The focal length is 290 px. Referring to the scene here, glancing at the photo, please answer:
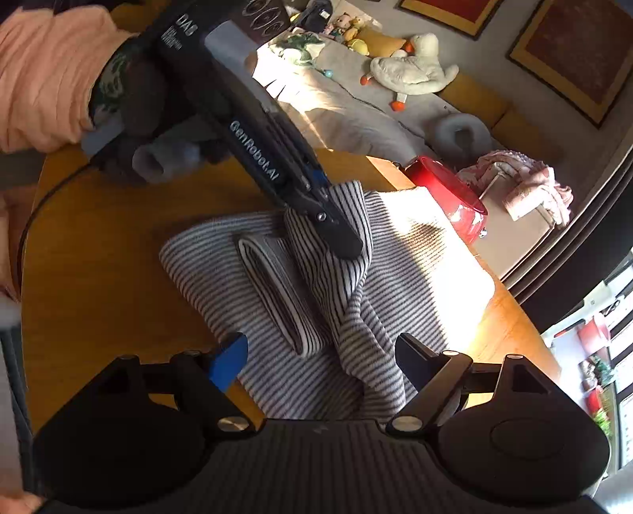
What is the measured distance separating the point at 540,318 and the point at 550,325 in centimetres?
7.9

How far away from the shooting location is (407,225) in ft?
1.074

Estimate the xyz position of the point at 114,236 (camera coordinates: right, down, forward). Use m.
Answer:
(-0.152, -0.017, 0.185)

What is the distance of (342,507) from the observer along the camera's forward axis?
1.36 inches

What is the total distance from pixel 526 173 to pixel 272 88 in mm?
1260

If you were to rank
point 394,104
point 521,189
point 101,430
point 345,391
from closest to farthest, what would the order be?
point 101,430, point 345,391, point 521,189, point 394,104

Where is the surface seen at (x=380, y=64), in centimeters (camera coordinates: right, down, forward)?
(38.3, -118.0, 150.1)

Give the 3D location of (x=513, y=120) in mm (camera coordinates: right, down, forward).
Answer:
(1068, -756, 1223)

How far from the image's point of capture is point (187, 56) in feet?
0.372

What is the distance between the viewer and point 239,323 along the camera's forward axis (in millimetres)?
176

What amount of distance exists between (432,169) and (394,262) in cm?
46.9

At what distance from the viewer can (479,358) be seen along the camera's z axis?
0.909 ft

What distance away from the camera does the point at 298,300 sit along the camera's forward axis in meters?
0.188

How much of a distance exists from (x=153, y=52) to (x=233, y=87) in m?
0.069

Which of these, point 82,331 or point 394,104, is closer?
point 82,331

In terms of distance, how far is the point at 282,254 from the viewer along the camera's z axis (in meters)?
0.205

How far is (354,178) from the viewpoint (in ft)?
1.449

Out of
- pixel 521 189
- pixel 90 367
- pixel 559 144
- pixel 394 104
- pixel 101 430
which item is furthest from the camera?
pixel 394 104

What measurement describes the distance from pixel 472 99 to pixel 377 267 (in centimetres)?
164.4

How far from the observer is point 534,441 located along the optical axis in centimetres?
4.0

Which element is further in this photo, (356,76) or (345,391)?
(356,76)

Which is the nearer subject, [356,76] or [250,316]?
[250,316]

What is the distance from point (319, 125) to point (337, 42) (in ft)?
4.142
